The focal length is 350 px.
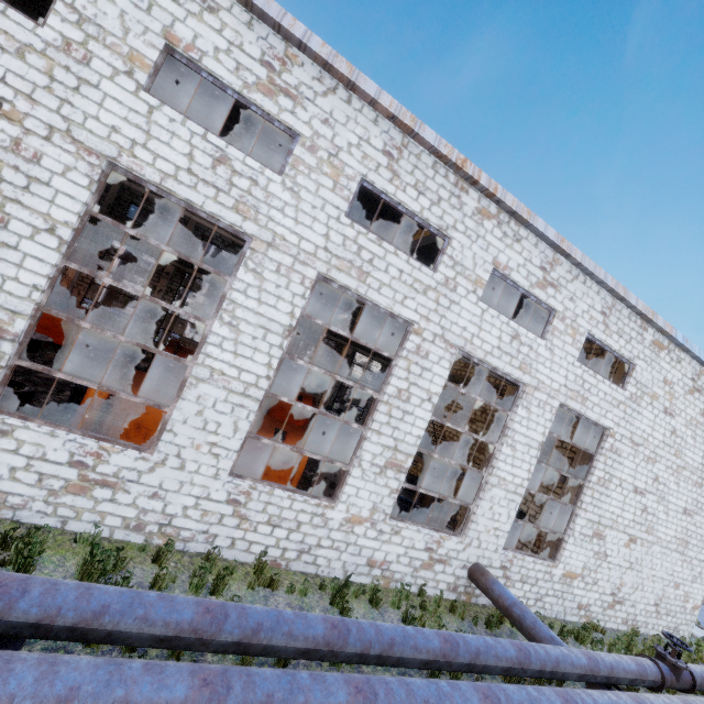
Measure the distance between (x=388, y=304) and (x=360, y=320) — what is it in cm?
1894

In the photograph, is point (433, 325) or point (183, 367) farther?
point (183, 367)

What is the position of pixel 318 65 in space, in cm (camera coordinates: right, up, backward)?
(-74, 633, -778)

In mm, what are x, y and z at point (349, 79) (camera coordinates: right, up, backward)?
(-61, 6036, -7805)

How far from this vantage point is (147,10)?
660 centimetres

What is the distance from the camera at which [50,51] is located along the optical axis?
616 cm

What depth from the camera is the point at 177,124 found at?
22.8 feet

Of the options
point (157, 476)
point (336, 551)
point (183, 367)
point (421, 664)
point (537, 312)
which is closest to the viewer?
point (421, 664)

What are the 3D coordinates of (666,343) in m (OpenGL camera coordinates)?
(11.83, 0.31, -13.26)

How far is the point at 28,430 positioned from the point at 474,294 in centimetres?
1053

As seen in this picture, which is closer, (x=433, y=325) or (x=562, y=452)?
(x=433, y=325)

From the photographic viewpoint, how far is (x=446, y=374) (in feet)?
32.2

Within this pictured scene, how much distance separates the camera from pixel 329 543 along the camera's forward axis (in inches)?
356

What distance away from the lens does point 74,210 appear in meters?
6.50

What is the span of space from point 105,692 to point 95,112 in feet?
28.3

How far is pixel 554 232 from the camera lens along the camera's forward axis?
10438 mm

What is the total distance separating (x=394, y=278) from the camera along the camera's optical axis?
8.96 meters

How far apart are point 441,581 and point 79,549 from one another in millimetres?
9245

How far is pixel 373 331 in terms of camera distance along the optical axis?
50.3m

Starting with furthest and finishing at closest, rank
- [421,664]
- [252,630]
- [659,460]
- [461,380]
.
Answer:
1. [461,380]
2. [659,460]
3. [421,664]
4. [252,630]

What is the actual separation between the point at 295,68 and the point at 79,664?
1026 cm

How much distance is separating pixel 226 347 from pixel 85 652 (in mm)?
5216

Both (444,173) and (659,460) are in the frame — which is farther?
(659,460)
